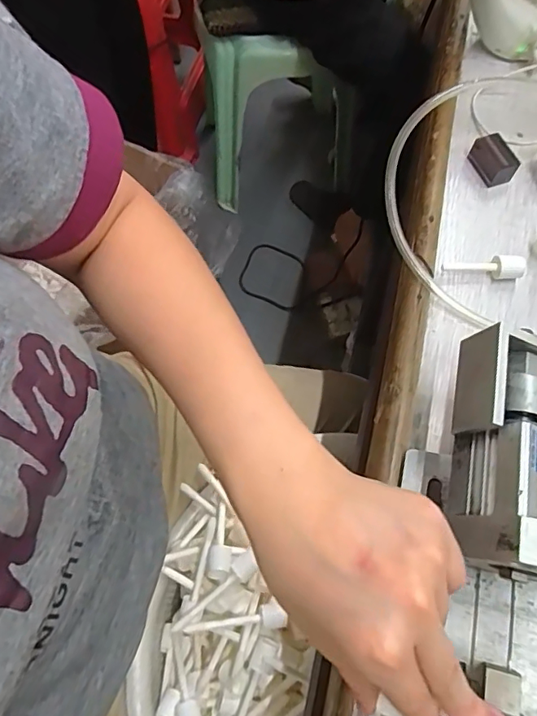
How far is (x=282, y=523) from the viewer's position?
0.23m

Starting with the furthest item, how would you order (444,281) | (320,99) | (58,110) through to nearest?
(320,99) > (444,281) > (58,110)

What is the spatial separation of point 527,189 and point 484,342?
0.747 feet

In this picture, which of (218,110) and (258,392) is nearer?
(258,392)

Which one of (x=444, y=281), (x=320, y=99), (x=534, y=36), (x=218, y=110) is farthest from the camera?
(x=320, y=99)

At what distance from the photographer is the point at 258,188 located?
1333mm

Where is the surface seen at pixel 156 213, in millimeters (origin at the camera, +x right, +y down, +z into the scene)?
(-66, -89, 312)

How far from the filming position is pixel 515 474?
25.3 cm

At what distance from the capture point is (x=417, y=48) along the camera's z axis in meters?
0.87

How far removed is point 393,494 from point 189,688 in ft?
1.05

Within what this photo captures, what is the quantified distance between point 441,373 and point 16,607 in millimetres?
282

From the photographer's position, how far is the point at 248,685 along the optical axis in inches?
17.15

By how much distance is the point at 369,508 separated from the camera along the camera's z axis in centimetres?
22.6

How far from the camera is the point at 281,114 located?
4.583 ft

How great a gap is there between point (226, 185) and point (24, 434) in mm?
1124

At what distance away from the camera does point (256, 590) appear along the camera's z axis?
17.51 inches

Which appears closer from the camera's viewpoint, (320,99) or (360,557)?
(360,557)

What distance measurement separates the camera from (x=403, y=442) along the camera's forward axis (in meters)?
0.35

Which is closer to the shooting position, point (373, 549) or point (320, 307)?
point (373, 549)

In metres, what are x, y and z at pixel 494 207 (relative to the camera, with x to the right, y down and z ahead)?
(0.198, -0.133, 0.431)

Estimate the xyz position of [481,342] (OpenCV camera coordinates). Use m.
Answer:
(0.126, -0.011, 0.297)

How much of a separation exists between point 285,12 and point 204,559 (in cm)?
87.3

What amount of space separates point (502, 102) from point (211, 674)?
0.57 m
